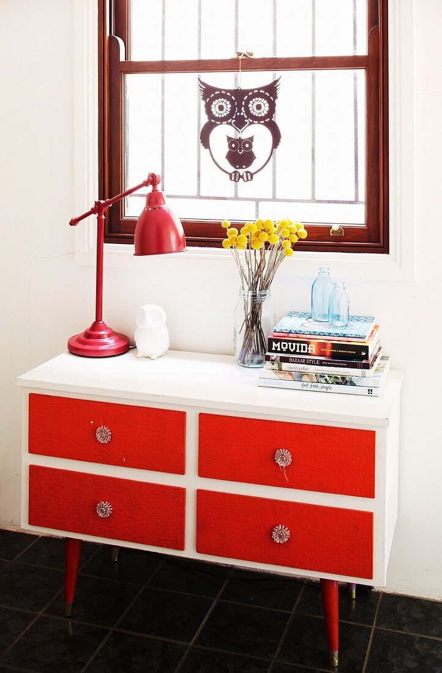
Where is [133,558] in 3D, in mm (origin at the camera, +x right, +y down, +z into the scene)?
(-323, 817, 2643)

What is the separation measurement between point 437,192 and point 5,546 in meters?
1.99

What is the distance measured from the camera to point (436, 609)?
7.66ft

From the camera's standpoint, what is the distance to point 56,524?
221 centimetres

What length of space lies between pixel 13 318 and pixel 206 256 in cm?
82

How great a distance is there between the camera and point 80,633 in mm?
2197

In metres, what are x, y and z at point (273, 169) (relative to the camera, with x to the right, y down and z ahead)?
(0.18, -0.56, 2.42)

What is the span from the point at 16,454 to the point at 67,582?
70 cm

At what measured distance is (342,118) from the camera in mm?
2328

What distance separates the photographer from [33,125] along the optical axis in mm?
2561

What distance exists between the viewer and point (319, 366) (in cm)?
204

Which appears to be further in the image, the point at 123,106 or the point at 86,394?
the point at 123,106

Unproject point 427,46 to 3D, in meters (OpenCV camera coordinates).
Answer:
(0.61, -0.86, 2.13)

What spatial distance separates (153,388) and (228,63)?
44.1 inches

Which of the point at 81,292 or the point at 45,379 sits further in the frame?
the point at 81,292

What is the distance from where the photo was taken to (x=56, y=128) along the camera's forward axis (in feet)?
8.32

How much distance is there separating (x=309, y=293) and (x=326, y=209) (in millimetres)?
285

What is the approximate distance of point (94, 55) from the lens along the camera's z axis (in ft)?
8.08

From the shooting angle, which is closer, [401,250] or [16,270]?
[401,250]

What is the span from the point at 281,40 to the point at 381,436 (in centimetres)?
134

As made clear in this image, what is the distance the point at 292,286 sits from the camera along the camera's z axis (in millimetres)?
2389
